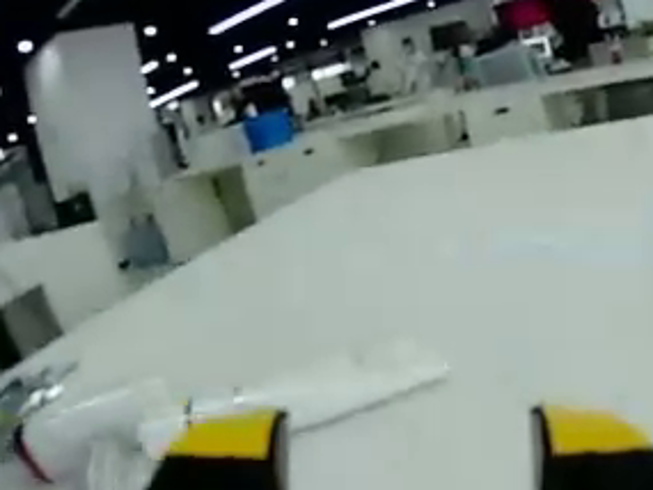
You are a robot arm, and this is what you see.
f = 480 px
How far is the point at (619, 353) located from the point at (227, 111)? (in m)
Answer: 4.921 metres
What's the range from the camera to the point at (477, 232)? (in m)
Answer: 0.494 metres
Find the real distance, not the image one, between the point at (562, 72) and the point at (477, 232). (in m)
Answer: 2.957 metres
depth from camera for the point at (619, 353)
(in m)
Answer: 0.228 metres
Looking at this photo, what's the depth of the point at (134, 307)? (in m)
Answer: 0.625 metres
